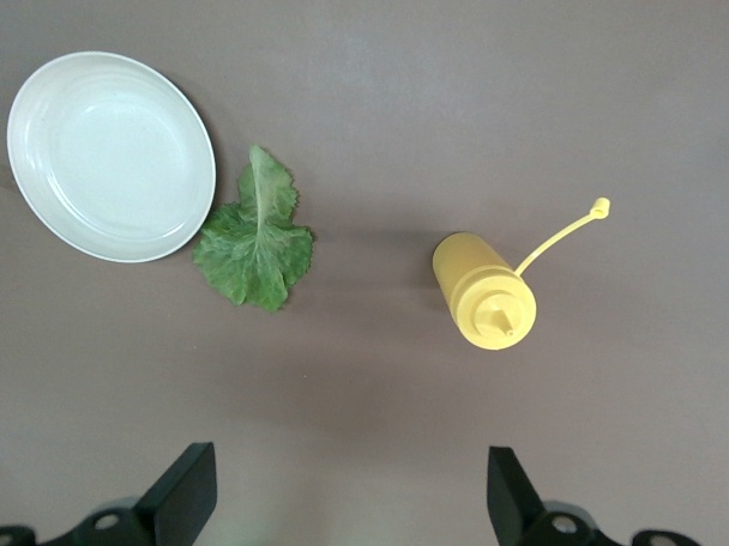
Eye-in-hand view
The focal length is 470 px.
1. For an observer opposite the camera and looking at it, does the lettuce leaf appear to the left of the yellow squeeze bottle at (488, 298)?
no
2. If the robot grabbed at the view's centre and missed the yellow squeeze bottle at (488, 298), on which side of the yellow squeeze bottle at (488, 298) did that attempt land, right or left?
left
3. If the gripper closed right now aiming at the lettuce leaf, on which side of the lettuce leaf, from the camera's view, would the gripper close, right or left?
right
4. Ignoring the half of the frame that the cream-white plate at (110, 150) is in, which half remains to look at, left or right?
right
5. Which vertical edge of the picture, left or right, is furthest from the cream-white plate at (110, 150)?
right
